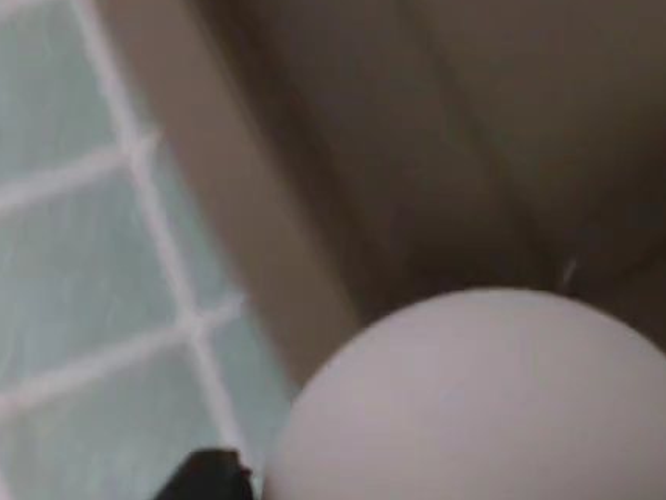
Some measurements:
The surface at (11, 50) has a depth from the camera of 0.31 m.
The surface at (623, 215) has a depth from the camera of 0.31 m.
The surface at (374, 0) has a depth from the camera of 0.31 m.
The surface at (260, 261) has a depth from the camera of 0.21 m.
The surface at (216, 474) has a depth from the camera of 0.11 m.
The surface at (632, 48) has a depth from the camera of 0.31 m.
